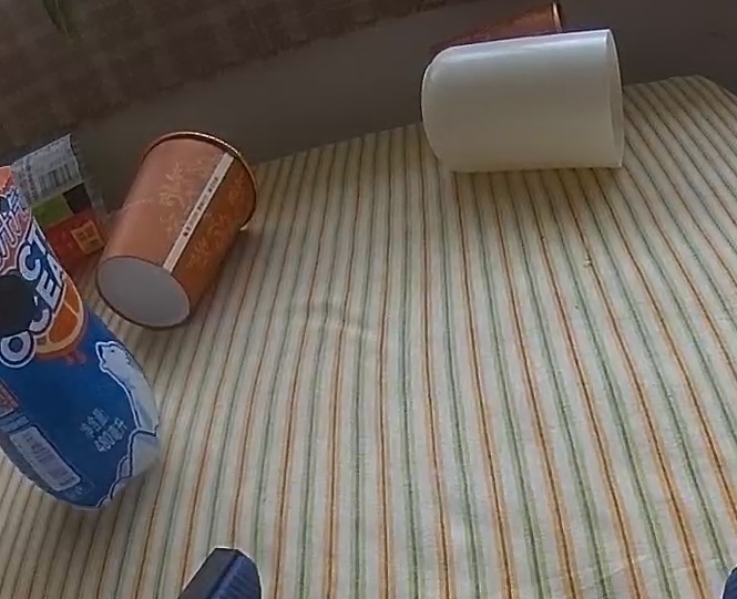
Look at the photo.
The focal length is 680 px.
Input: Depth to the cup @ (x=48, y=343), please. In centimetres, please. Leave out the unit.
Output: 21.4
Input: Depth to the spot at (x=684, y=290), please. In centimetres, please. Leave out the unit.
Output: 25.5
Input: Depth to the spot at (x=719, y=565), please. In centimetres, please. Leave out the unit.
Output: 16.4
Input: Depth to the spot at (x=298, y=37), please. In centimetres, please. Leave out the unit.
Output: 46.0
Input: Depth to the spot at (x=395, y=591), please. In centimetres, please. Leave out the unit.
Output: 19.2
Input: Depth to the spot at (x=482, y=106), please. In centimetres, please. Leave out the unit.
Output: 33.0
